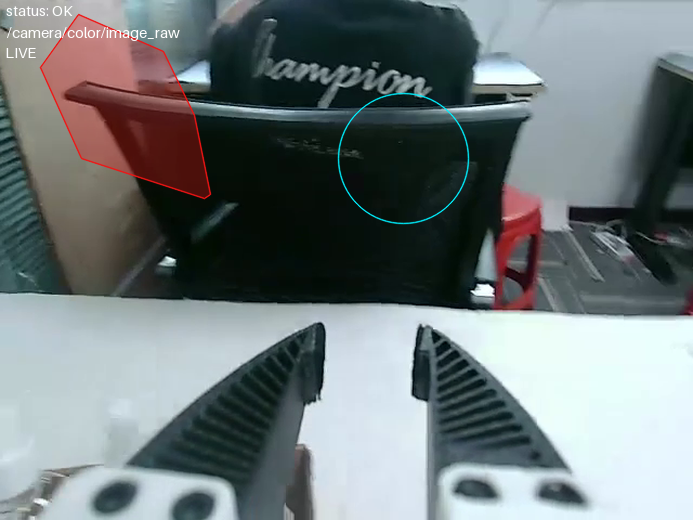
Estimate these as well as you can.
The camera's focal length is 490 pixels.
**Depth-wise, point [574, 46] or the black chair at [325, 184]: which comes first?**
The black chair at [325, 184]

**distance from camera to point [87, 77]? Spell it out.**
One hundred fourteen centimetres

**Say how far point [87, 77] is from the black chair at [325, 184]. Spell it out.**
Ninety-two centimetres

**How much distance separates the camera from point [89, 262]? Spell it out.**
One hundred twenty-one centimetres

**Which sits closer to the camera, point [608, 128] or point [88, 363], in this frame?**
Point [88, 363]

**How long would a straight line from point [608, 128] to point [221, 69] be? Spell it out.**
One hundred sixty-six centimetres

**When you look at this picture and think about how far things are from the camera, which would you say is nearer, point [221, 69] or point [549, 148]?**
Point [221, 69]

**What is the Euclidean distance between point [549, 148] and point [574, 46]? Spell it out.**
Thirty-eight centimetres

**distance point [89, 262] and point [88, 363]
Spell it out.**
Ninety-one centimetres

